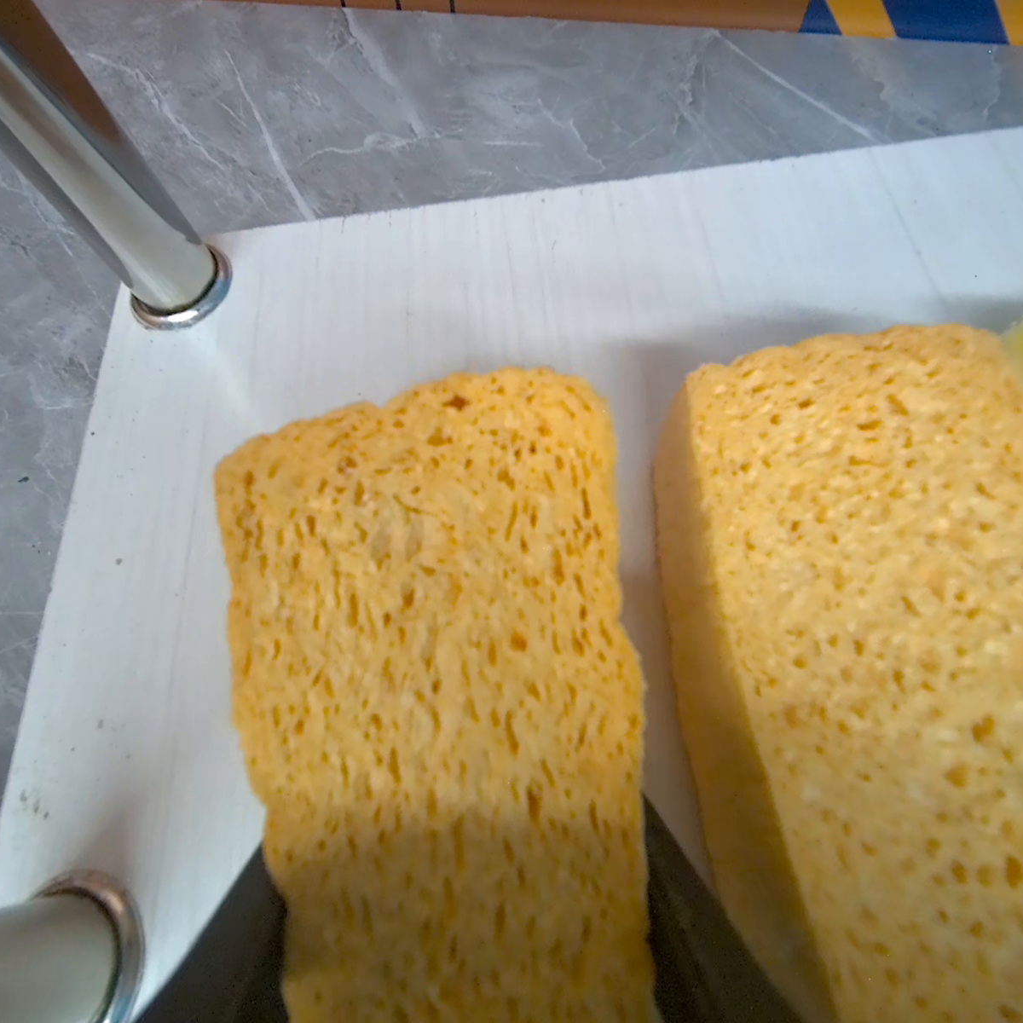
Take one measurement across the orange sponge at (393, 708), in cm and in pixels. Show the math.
Actual size ≈ 5.1 cm
Opposite edges: (232, 721), (643, 690)
Size in the image = √((643 − 232)² + (721 − 690)²) = 412 px
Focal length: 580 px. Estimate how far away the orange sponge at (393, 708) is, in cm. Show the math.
Distance from the camera = focal length × actual size ÷ size in the image = 580 × 5.1 ÷ 412 = 7.2 cm
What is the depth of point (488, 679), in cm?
7.1
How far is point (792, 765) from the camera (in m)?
0.086
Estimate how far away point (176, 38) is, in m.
0.342
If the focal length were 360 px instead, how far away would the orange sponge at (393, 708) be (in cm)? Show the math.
Distance from the camera = focal length × actual size ÷ size in the image = 360 × 5.1 ÷ 412 = 4.5 cm
